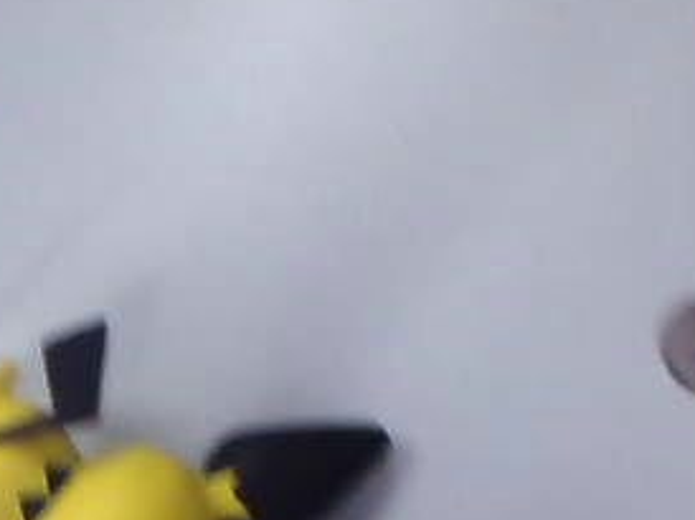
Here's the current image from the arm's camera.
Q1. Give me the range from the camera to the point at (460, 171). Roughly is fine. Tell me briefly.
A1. The point at (460, 171) lies at roughly 21 cm from the camera.

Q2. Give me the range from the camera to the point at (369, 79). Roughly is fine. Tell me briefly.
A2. The point at (369, 79) lies at roughly 22 cm from the camera.

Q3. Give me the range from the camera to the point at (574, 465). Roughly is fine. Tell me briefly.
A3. The point at (574, 465) lies at roughly 19 cm from the camera.

